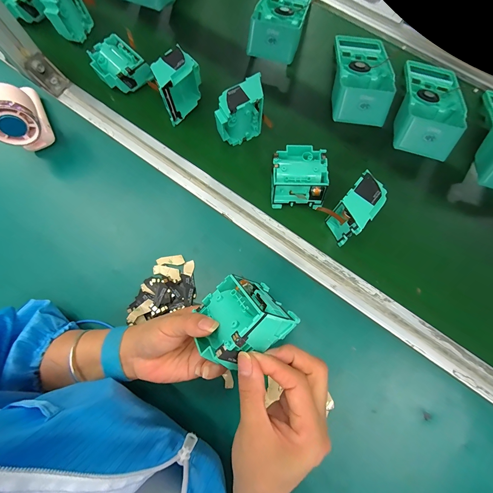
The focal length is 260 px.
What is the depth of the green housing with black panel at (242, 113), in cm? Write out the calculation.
Edge pixels: (259, 72), (231, 145)
Actual size ≈ 11.5 cm
Size in pixels = √((259 − 231)² + (145 − 72)²) = 78 px
Distance from the camera = focal length × actual size / size in pixels = 260 × 11.5 / 78 = 38.3 cm
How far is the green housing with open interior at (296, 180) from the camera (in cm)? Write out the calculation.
Edge pixels: (311, 145), (311, 207)
Actual size ≈ 8.9 cm
Size in pixels = 207 − 145 = 62 px
Distance from the camera = focal length × actual size / size in pixels = 260 × 8.9 / 62 = 37.3 cm
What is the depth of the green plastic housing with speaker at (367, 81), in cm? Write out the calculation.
Edge pixels: (364, 37), (364, 125)
Actual size ≈ 14.1 cm
Size in pixels = 125 − 37 = 88 px
Distance from the camera = focal length × actual size / size in pixels = 260 × 14.1 / 88 = 41.7 cm
